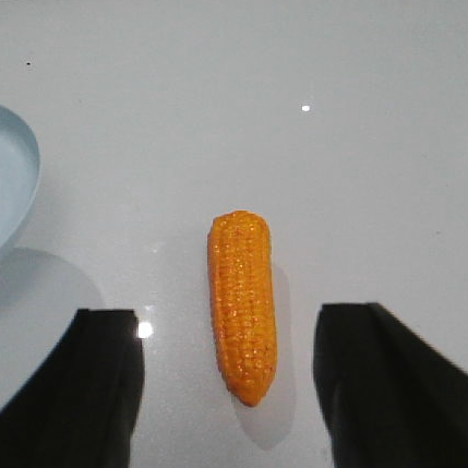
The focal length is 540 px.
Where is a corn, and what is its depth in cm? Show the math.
Location: (239, 235)
Opposite edges: (236, 212), (249, 404)
Apparent size = sqrt((249 - 236)^2 + (404 - 212)^2) = 192 px
Actual size ≈ 13.1 cm
Depth = focal length * actual size / apparent size = 540 * 13.1 / 192 = 36.8 cm
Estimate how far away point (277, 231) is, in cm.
43.0
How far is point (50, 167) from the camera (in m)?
0.51
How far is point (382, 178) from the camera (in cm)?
46.1
